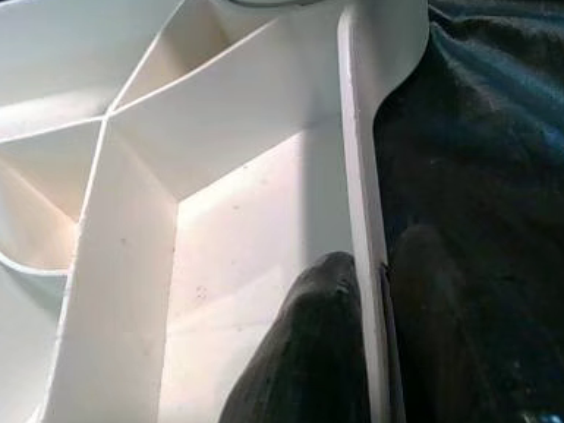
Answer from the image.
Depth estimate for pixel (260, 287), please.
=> I'd estimate 13.2 cm.
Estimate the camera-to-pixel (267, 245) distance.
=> Pixel (267, 245) sits about 13.9 cm away.
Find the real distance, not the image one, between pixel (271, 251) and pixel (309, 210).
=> It comes to 1.3 cm.
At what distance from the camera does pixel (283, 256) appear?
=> Approximately 13.5 cm.
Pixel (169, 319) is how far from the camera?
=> Close to 13.7 cm.
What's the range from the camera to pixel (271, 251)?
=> Maybe 13.7 cm.
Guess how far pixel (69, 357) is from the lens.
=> Around 10.6 cm.
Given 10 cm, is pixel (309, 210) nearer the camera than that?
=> no
